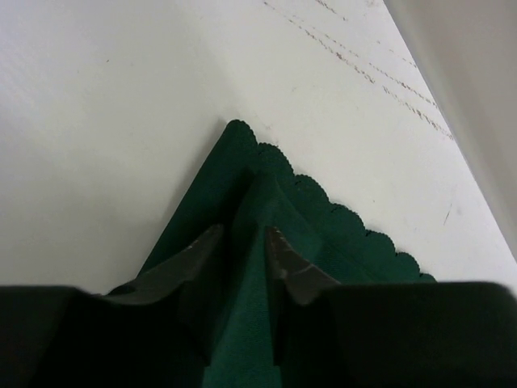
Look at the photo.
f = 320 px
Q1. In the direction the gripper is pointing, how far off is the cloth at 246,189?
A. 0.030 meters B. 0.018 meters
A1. A

